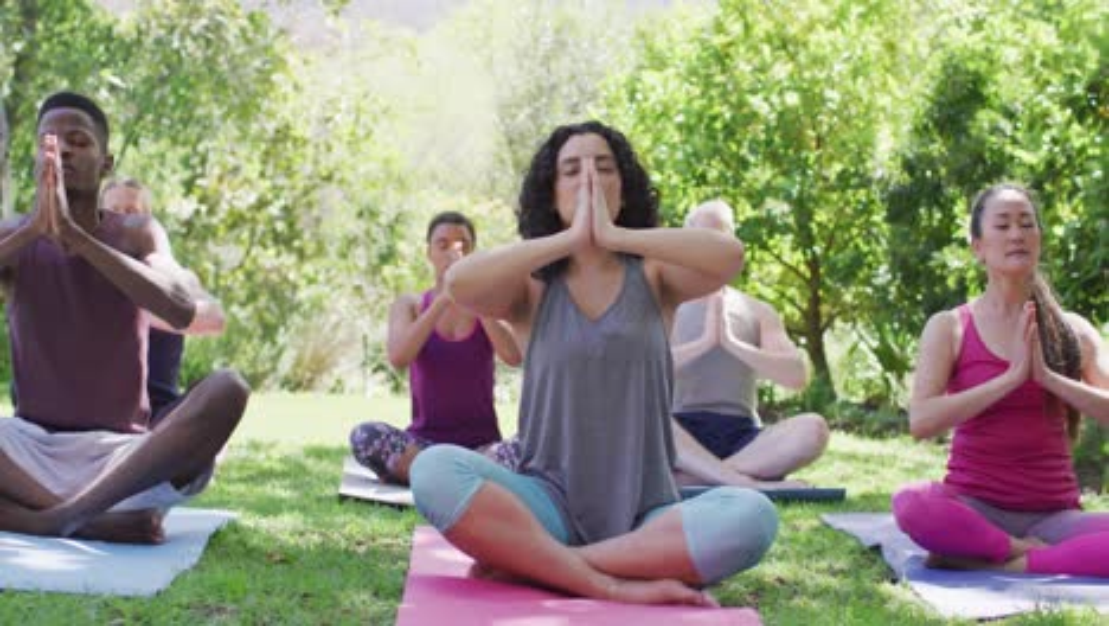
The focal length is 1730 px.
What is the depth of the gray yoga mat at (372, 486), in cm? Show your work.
Opposite edges: (339, 482), (412, 496)
True size ≈ 29.2 cm
Apparent size = √((412 - 339)² + (496 - 482)²) = 74 px
Distance from the camera = focal length × true size / apparent size = 1730 × 29.2 / 74 = 682.6 cm
